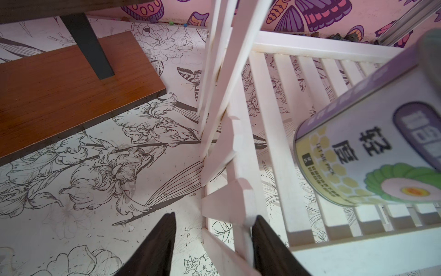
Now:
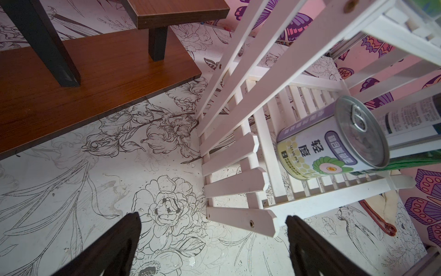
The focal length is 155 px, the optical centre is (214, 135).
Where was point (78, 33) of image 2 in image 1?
[18, 55]
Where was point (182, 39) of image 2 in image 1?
[151, 47]
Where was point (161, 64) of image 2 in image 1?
[109, 81]
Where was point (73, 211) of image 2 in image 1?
out of view
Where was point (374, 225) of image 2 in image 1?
out of view
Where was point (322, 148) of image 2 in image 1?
moved
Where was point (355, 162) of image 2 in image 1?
out of view
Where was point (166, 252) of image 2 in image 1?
out of view
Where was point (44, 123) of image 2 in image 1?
out of view
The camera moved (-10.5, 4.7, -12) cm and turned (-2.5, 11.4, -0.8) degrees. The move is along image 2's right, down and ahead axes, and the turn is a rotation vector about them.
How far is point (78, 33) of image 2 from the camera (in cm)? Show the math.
In image 1: (18, 55)
Lens distortion: small, but non-square pixels can throw off triangulation
Depth ≈ 30.8 cm
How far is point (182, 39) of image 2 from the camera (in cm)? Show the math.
In image 1: (151, 47)
Lens distortion: small, but non-square pixels can throw off triangulation
Depth ≈ 40.0 cm
